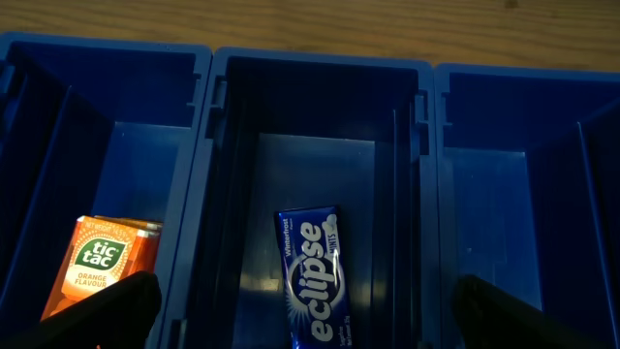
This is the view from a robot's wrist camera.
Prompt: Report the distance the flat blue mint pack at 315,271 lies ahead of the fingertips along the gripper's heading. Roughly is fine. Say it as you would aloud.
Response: five centimetres

